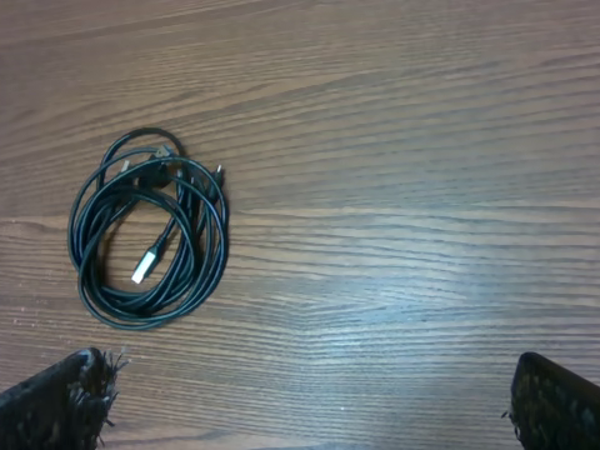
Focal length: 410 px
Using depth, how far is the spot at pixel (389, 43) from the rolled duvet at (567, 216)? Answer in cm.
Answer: rolled duvet not found
